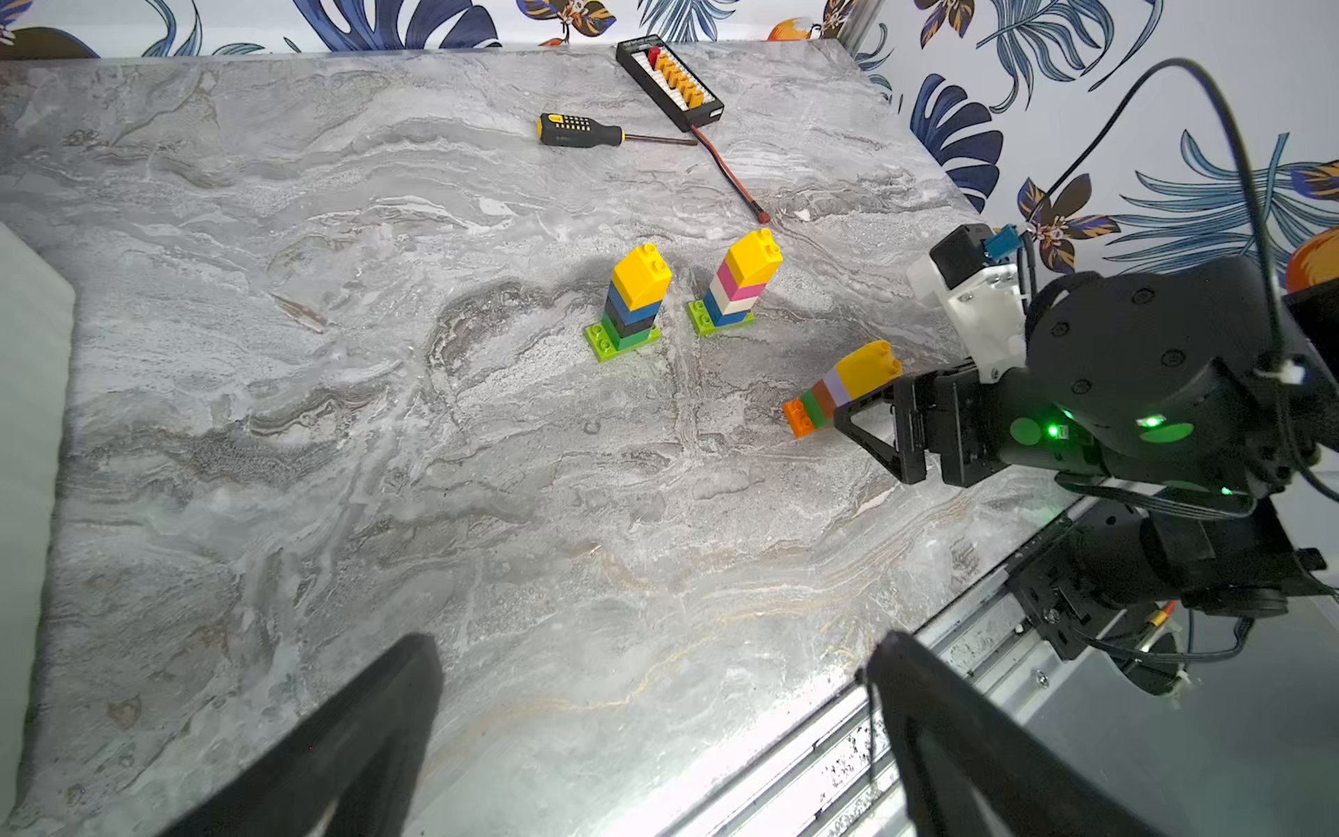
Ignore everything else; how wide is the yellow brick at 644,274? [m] About 0.042 meters
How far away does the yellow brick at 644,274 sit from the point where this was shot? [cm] About 35.1 centimeters
